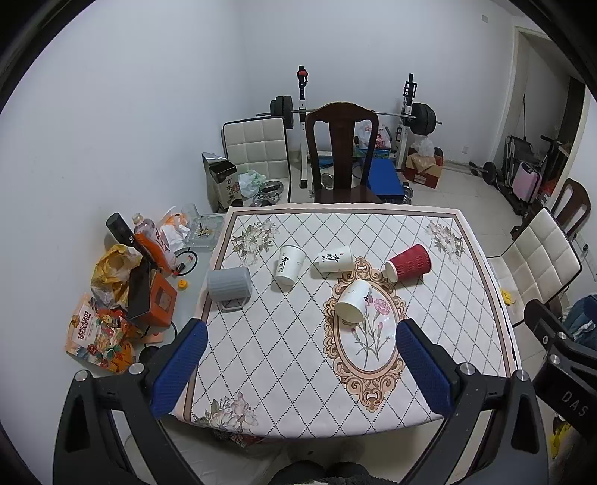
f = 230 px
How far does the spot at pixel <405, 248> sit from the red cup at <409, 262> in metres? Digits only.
0.129
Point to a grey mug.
<228, 284>
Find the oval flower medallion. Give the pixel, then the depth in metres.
<368, 336>, 0.507 m
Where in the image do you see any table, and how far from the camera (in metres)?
<284, 373>, 0.465 m
